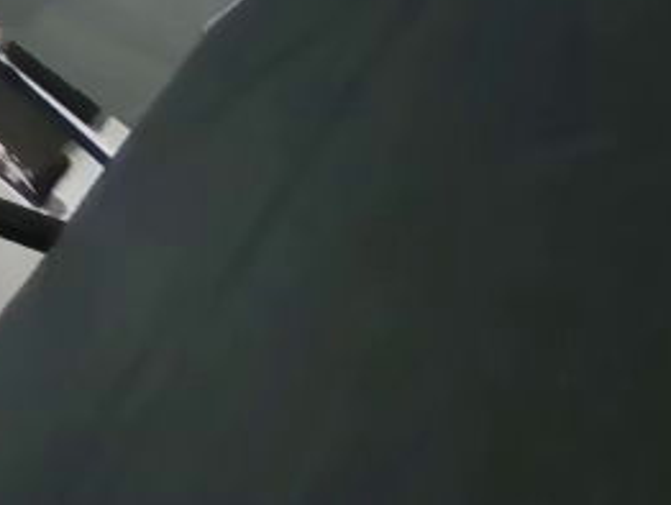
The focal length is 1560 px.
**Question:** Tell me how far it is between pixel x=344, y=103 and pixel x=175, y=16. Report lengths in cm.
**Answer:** 196 centimeters

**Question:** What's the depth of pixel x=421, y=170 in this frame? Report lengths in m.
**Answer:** 0.38 meters

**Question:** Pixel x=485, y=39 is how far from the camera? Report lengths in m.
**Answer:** 0.42 meters

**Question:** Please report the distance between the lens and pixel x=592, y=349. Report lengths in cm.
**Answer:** 25 centimeters

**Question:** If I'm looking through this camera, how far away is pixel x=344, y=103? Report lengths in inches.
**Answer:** 19 inches

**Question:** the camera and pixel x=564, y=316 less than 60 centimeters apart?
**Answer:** yes

